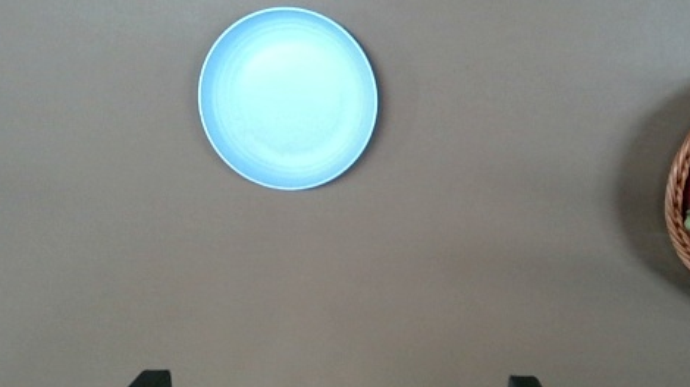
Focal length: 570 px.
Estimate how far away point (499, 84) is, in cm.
63.2
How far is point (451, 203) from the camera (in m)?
0.665
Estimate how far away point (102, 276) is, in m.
0.708
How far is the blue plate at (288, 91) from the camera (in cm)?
62.7
